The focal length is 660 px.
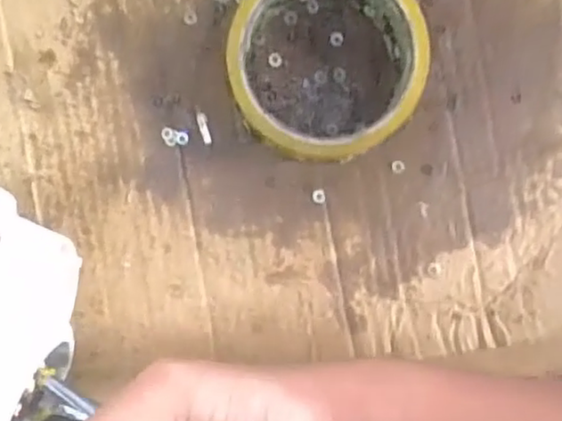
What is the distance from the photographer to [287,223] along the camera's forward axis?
1.145 ft

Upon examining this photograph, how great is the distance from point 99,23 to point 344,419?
22.8 cm

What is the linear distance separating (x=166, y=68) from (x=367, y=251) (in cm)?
14.1

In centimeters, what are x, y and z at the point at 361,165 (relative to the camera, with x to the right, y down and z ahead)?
(4.1, -2.4, 35.0)

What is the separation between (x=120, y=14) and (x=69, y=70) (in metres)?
0.040

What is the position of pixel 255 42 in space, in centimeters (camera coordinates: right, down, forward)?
(-1.4, -8.8, 34.5)

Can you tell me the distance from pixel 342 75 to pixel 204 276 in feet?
0.419

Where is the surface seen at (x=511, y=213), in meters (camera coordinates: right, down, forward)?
(0.119, 0.001, 0.355)

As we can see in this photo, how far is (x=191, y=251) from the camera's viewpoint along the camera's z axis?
34.8cm

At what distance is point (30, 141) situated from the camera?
0.338 m

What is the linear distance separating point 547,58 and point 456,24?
0.049 meters

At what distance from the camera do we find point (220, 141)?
13.67 inches

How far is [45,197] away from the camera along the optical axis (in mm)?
339

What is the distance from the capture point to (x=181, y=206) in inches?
13.65

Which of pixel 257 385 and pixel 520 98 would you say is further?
pixel 520 98

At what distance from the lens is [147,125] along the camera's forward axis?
342 mm

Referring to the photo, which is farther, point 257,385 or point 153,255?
point 153,255

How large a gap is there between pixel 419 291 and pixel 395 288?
0.041 ft

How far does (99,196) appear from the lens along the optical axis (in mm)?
341

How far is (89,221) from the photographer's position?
341mm
